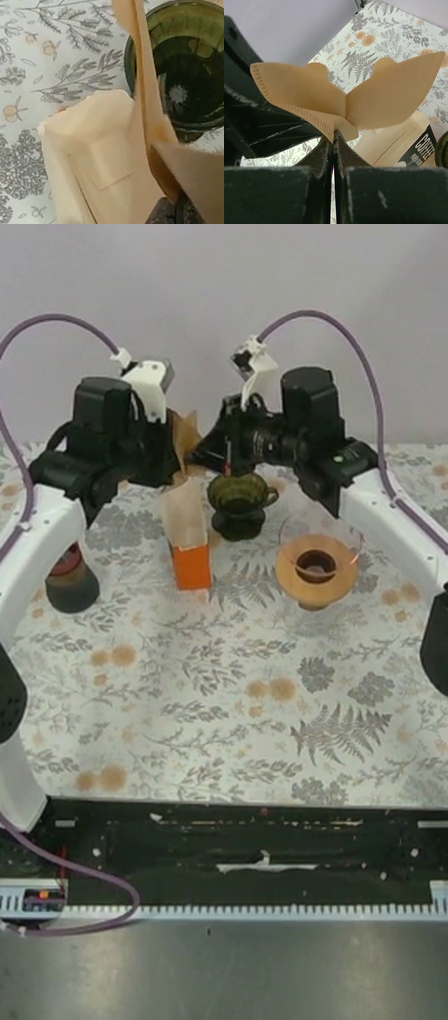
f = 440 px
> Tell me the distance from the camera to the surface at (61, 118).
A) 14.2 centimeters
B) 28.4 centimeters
B
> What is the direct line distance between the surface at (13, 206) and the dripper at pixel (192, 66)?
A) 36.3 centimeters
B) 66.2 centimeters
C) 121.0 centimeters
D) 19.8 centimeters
D
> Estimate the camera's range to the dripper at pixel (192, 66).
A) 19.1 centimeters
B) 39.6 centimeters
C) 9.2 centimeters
B
